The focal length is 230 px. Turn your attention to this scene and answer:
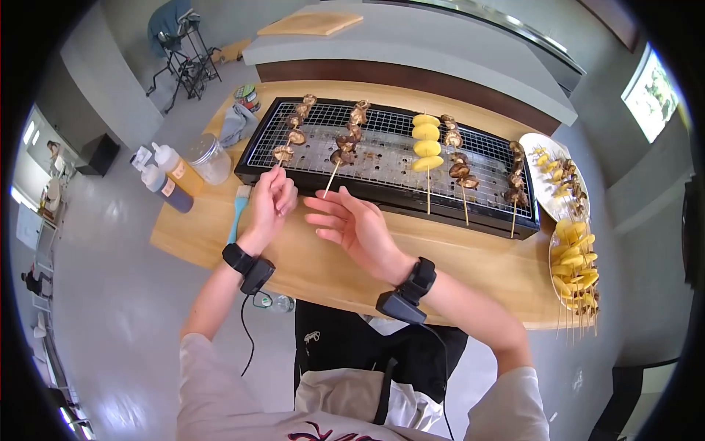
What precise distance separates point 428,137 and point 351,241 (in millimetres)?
237

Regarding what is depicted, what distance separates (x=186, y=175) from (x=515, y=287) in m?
0.73

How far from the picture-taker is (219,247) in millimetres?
394

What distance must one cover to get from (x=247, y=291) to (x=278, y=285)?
57 mm

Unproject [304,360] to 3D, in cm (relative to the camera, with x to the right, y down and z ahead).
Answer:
(-13.1, 33.3, 50.3)

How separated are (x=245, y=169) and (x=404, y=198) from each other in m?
0.30

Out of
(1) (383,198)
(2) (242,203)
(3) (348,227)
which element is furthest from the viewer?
(2) (242,203)

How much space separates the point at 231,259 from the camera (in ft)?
1.09

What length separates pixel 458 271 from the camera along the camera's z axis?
0.36 meters

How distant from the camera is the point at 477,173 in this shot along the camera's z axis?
43.0cm

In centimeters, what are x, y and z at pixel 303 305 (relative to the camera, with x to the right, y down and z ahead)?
(-13.5, 19.5, 55.7)

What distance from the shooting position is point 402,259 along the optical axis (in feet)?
0.95

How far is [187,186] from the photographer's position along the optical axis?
0.42 meters

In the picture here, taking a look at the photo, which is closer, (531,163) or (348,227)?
(348,227)

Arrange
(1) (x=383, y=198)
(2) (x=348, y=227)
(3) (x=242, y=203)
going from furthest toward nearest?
(3) (x=242, y=203) > (1) (x=383, y=198) > (2) (x=348, y=227)

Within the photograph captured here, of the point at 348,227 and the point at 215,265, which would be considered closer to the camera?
the point at 348,227

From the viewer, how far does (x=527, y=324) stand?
304 millimetres

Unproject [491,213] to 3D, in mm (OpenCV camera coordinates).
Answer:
(234, -29, 336)

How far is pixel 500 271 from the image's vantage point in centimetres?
35.8

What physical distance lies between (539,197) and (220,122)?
87.0 cm

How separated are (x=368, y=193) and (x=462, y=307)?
0.780ft

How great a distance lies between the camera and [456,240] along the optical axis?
389mm
